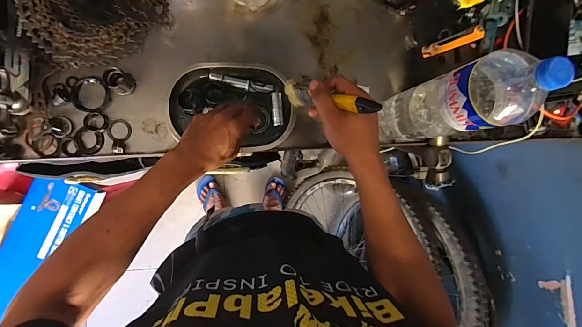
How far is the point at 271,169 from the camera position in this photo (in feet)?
4.653

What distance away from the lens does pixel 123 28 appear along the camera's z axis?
20.08 inches

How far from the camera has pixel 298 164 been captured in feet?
3.914

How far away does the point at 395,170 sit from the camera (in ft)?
4.029

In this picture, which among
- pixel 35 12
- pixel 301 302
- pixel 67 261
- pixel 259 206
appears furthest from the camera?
pixel 259 206

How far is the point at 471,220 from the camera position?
101.6cm

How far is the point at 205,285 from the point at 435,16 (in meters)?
0.593

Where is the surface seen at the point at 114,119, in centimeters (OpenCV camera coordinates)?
(-30.3, -7.5, 52.1)

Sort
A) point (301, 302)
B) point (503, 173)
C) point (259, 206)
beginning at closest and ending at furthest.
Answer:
1. point (301, 302)
2. point (259, 206)
3. point (503, 173)

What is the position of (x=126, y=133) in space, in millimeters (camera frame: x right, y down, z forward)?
(-286, -53, 528)

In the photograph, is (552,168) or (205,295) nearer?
(205,295)

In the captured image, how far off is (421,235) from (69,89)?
37.42 inches

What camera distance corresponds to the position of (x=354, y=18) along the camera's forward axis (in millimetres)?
604

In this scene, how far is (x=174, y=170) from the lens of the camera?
431 mm

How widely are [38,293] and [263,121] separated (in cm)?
38.5

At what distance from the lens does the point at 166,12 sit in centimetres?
53.7

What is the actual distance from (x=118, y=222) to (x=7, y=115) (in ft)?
0.928

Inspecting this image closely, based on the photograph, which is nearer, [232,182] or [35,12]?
[35,12]

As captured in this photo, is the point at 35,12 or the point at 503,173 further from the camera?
the point at 503,173

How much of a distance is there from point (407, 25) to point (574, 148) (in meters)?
0.475

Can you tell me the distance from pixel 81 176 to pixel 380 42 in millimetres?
809

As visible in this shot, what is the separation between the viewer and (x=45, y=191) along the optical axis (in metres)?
0.827

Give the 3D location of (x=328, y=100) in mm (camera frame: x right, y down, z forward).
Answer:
(50, -85, 417)
